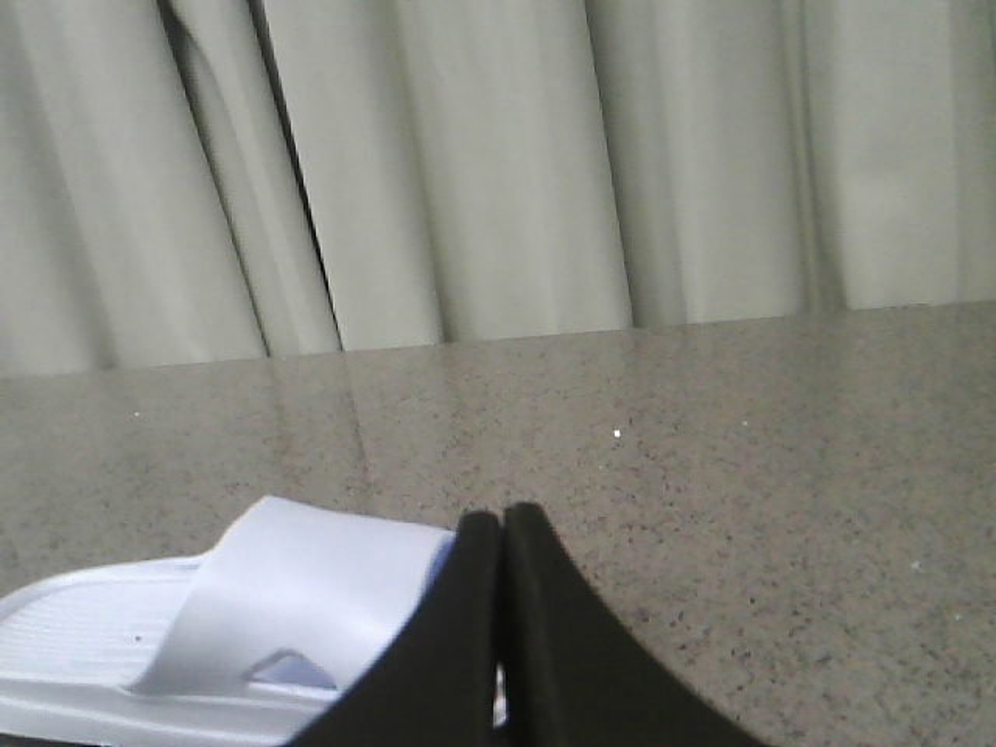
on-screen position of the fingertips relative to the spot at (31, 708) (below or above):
above
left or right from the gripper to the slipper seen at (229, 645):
left
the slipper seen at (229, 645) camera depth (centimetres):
25.3
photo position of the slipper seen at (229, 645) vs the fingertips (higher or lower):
lower
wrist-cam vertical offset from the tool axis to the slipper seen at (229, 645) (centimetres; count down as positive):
+10.7
